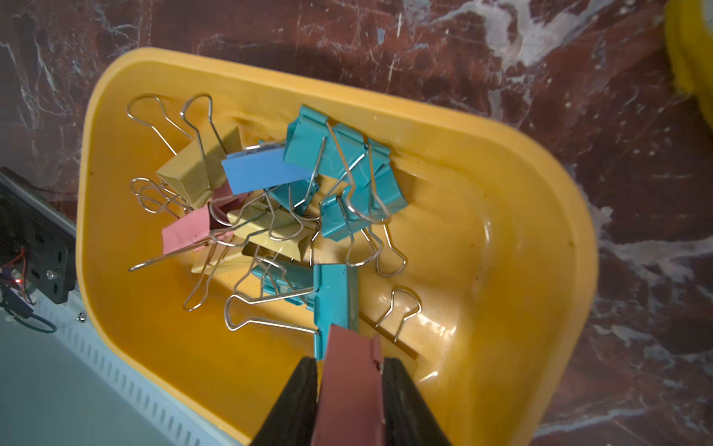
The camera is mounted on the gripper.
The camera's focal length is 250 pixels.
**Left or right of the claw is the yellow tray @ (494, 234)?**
Right.

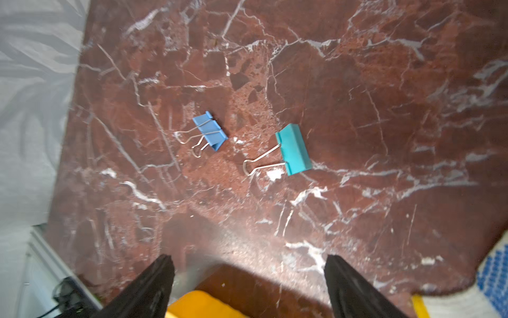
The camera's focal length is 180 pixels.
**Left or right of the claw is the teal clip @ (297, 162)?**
Right.

